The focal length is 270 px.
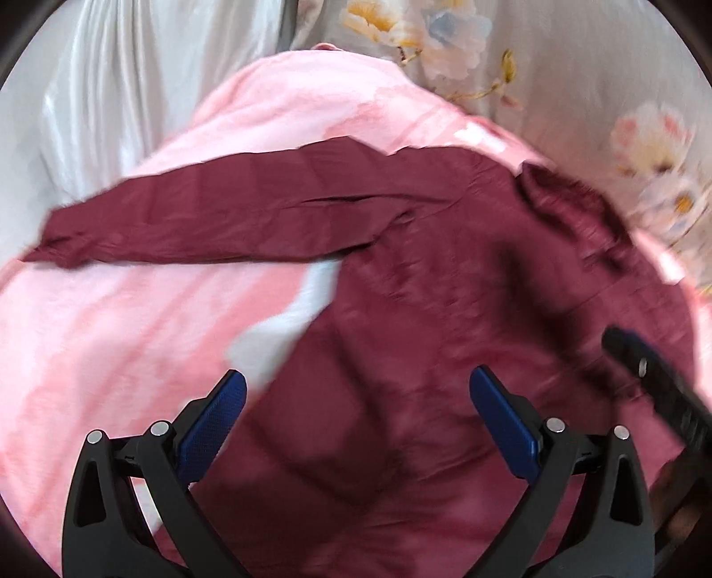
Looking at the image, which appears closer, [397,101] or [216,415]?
[216,415]

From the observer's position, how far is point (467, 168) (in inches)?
11.81

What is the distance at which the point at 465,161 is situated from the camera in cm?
30.8

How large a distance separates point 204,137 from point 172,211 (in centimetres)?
16.2

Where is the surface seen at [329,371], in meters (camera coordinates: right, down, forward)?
(-0.014, 0.046, 0.144)

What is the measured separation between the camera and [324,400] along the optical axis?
0.441 feet

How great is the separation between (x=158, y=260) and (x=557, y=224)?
1.388 ft

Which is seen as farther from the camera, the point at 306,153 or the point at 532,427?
the point at 306,153

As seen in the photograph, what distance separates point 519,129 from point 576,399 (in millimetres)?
509

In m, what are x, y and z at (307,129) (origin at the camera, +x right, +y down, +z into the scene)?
(-0.065, -0.210, 0.316)

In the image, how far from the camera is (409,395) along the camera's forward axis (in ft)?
0.47

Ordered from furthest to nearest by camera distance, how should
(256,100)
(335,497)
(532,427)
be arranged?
(256,100)
(335,497)
(532,427)

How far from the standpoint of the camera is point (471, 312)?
0.18 m

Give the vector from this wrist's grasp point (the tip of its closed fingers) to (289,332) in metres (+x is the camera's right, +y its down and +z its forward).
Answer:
(-0.041, -0.007, 0.034)

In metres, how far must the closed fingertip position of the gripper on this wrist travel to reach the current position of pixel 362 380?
0.02

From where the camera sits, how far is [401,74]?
426mm

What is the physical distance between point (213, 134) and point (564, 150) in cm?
61.2

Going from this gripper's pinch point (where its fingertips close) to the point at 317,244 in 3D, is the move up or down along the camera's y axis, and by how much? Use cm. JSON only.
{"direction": "up", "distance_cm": 6.6}

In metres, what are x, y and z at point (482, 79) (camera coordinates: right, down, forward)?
(0.239, -0.392, 0.361)

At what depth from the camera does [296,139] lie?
0.31 m

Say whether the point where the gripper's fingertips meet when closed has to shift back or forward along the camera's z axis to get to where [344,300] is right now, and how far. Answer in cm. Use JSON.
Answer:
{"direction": "forward", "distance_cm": 3.8}

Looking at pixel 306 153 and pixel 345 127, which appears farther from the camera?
pixel 345 127

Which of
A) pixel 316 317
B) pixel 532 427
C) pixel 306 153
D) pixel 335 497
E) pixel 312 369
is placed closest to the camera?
pixel 532 427

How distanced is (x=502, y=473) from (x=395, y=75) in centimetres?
60.0

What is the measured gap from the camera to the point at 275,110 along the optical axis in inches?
12.55

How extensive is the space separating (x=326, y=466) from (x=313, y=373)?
2.03 inches

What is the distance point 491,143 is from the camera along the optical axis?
393 mm
